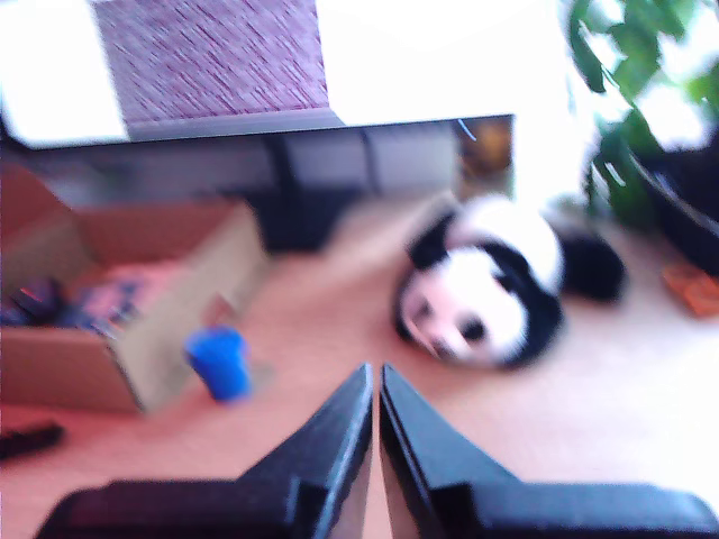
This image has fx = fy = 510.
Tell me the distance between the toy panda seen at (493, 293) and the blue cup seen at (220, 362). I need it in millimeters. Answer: 174 millimeters
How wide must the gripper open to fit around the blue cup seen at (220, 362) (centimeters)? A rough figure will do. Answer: 3 centimeters
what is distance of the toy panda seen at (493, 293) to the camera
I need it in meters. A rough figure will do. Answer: 0.31 meters
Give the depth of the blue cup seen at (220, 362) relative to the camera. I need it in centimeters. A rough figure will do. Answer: 32 centimeters
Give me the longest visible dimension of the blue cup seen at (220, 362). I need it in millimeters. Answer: 51 millimeters
